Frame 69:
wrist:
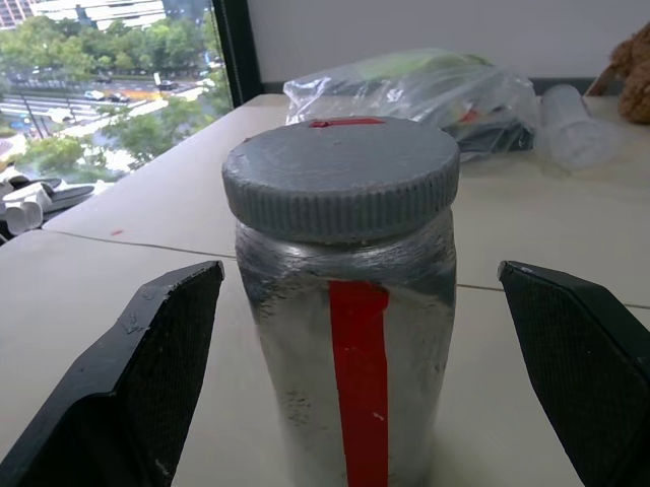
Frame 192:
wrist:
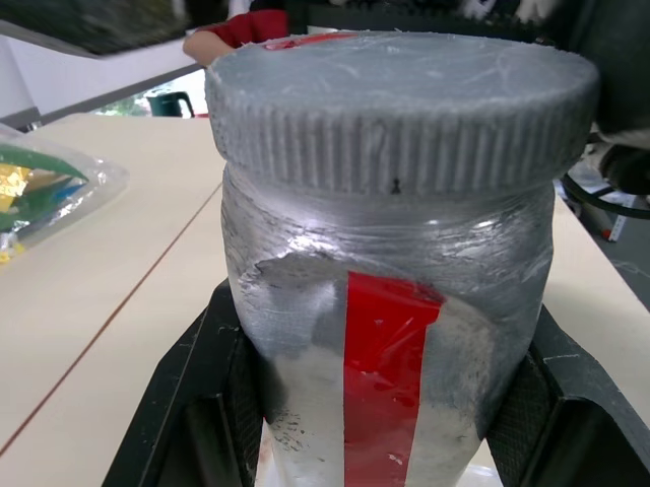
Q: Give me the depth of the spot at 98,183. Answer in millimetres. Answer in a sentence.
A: From where the picture was taken, the spot at 98,183 is about 381 millimetres away.
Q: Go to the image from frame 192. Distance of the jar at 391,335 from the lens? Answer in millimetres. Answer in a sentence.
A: The jar at 391,335 lies at roughly 56 millimetres from the camera.
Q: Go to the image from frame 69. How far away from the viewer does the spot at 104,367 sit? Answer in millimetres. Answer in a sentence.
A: The spot at 104,367 appears at a camera distance of 59 millimetres.
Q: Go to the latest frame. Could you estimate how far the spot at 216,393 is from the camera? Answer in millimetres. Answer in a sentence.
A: The spot at 216,393 is at a depth of 57 millimetres.
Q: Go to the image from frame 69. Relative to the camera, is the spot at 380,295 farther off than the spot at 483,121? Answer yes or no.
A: no
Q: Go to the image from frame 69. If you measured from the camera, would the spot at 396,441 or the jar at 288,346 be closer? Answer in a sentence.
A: Between the spot at 396,441 and the jar at 288,346, the lens is nearest to the jar at 288,346.
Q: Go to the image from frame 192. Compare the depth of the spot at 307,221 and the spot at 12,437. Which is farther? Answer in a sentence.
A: Of the spot at 307,221 and the spot at 12,437, the more remote from the camera is the spot at 12,437.
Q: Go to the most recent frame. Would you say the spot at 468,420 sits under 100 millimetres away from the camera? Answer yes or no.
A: yes
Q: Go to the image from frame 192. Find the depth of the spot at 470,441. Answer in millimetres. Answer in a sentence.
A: Seen from the camera, the spot at 470,441 lies at a depth of 71 millimetres.
